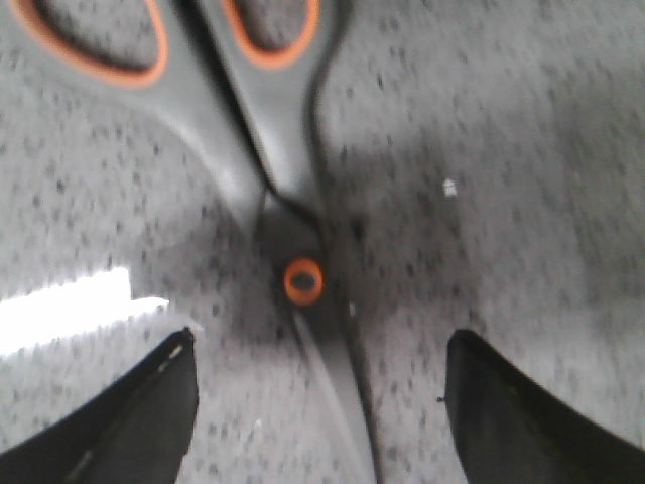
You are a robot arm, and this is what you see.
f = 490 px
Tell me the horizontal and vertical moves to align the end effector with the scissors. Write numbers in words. three centimetres left, six centimetres up
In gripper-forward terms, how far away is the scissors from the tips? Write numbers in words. three centimetres
